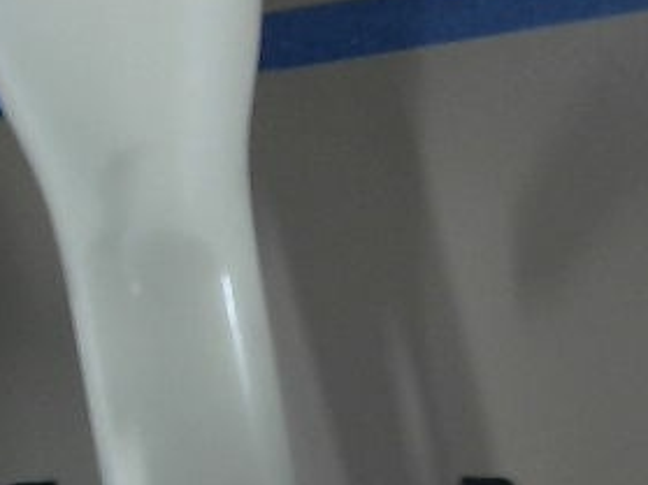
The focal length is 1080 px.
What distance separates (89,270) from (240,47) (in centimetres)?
3.2

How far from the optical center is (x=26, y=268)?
18.8cm

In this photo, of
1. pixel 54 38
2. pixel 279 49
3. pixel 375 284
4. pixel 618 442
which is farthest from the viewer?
pixel 618 442

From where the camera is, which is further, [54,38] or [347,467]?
[347,467]

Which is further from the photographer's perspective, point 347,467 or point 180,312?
point 347,467

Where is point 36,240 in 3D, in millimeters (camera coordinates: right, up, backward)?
(-51, 0, -186)

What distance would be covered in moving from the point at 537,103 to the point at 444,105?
1.5 centimetres

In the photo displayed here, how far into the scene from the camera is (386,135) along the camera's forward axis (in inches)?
7.26

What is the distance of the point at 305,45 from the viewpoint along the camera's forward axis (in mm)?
175

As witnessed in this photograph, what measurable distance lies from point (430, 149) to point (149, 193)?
0.08 meters

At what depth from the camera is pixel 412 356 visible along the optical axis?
206 millimetres

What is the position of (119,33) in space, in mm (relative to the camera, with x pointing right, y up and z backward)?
(-22, 23, -115)

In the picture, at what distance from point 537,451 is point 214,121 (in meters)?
0.12

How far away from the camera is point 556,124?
0.615 feet

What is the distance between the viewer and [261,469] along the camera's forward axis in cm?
13.6

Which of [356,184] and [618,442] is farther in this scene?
[618,442]

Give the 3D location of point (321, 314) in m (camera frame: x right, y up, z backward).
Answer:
(-0.001, -0.013, -0.199)

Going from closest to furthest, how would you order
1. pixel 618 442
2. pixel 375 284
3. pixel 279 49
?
pixel 279 49
pixel 375 284
pixel 618 442

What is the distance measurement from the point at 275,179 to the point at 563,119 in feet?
0.16

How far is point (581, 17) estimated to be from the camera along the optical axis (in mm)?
179

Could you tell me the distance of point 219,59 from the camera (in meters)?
0.12

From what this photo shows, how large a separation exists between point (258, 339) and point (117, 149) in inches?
1.19

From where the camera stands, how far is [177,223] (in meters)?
0.12
